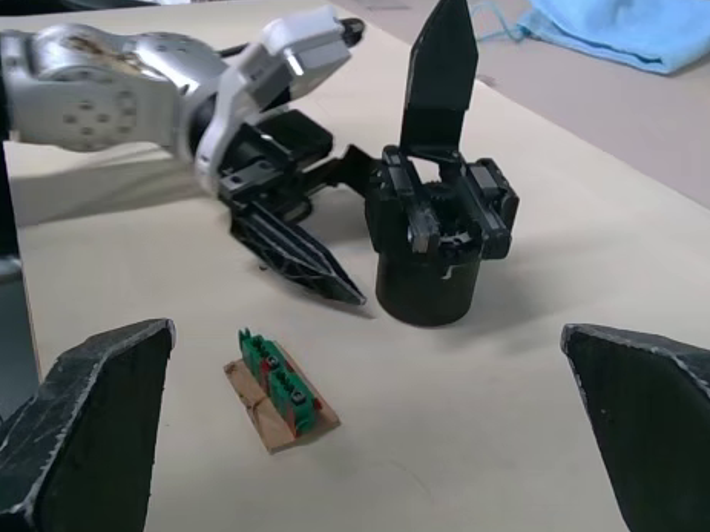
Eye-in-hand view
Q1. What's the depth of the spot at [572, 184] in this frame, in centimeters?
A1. 38.5 centimeters.

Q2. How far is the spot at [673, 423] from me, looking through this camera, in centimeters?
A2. 7.6 centimeters.

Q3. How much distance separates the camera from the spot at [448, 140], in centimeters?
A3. 26.4 centimeters.

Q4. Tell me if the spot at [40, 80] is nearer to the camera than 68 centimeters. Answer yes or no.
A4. Yes.

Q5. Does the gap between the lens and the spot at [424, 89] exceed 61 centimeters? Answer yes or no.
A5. No.

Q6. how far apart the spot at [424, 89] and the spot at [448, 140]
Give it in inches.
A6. 1.0 inches.

